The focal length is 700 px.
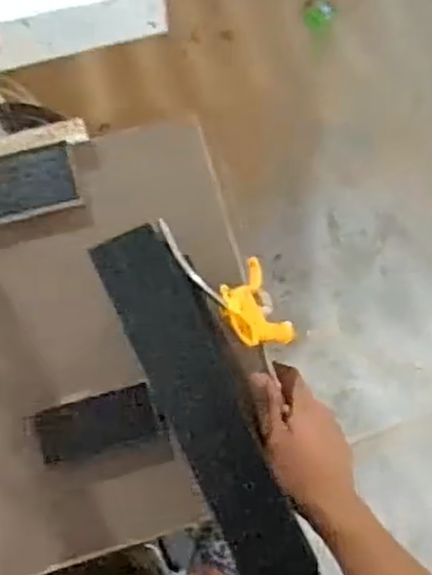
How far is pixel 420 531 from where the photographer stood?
1697 millimetres

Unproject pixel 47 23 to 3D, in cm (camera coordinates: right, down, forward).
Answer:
(-23.4, -36.7, 99.6)

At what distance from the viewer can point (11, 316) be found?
2.180 ft

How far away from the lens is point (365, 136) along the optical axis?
1811 millimetres

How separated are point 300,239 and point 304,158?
177 mm

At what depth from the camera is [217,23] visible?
1.739 meters

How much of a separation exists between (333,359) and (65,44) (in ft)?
2.854

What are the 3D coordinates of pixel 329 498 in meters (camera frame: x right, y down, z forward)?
(0.098, 0.183, 0.596)

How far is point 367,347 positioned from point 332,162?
0.438 meters

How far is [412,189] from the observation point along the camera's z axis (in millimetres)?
1822

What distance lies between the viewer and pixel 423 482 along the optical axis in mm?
1673

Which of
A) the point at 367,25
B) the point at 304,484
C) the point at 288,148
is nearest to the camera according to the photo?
the point at 304,484

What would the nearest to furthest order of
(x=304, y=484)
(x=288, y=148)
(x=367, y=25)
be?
(x=304, y=484)
(x=288, y=148)
(x=367, y=25)

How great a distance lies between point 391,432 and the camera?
1533mm

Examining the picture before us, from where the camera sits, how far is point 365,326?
1.577m

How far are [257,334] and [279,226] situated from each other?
96.2 centimetres

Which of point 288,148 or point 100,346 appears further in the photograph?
point 288,148

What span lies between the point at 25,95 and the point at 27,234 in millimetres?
717

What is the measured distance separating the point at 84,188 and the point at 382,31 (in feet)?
4.322

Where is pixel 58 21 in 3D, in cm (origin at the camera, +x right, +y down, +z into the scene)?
(-21.8, -37.0, 99.6)

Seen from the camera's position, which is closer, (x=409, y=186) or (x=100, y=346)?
(x=100, y=346)

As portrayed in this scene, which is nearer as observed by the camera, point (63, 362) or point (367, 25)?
point (63, 362)

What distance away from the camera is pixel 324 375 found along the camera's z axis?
1547 millimetres
